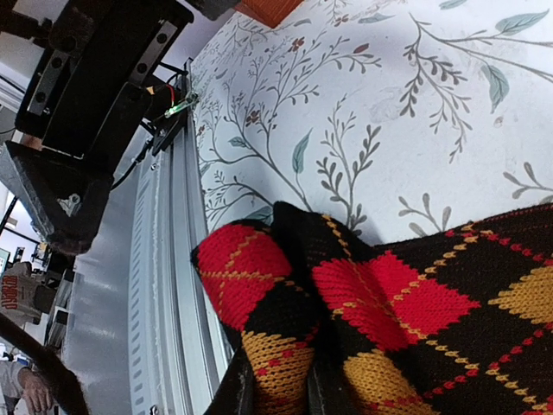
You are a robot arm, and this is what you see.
Question: Estimate the true distance between the spot at pixel (243, 303) and the spot at pixel (73, 313). Give it in inches. A rough figure will do.
Answer: 22 inches

Question: Checking: how far is the spot at pixel (384, 67) from the spot at pixel (378, 177) (inches)? A rough figure will do.
Answer: 3 inches

Question: What distance is there between the spot at pixel (136, 217) and the spot at pixel (498, 140) (inches)? A rough figure will do.
Answer: 13 inches

Question: depth of the spot at pixel (73, 313)
Give it in inches. A rough figure will do.
Answer: 17 inches

Question: Compared with the spot at pixel (198, 118), is the spot at pixel (243, 303) closer to the camera?
Answer: Yes

Question: Going by depth from the camera, is the spot at pixel (384, 67) the nearer one relative to the spot at pixel (378, 177)?
Answer: No

